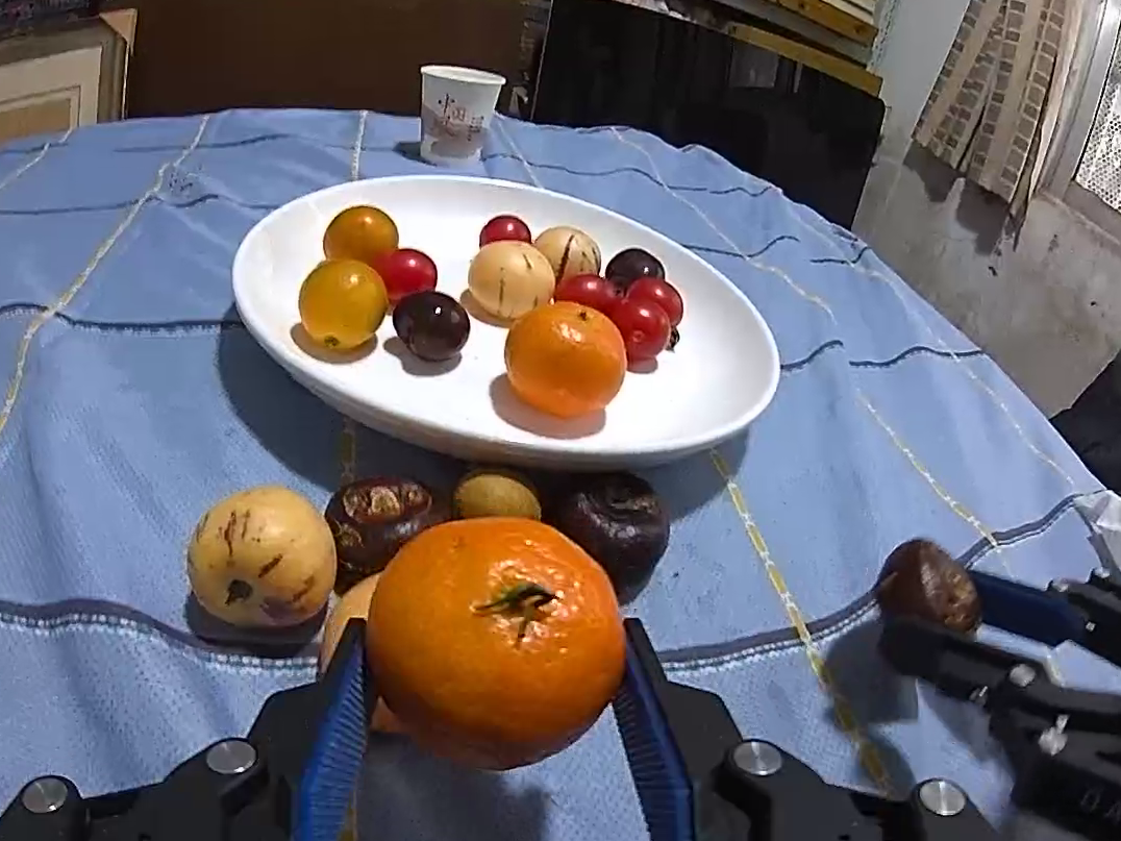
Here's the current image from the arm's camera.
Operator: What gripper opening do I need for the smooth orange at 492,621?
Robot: approximately 0.043 m
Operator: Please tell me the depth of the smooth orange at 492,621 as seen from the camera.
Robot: approximately 0.097 m
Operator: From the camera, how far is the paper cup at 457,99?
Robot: approximately 0.463 m
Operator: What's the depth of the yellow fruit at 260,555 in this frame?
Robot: approximately 0.153 m
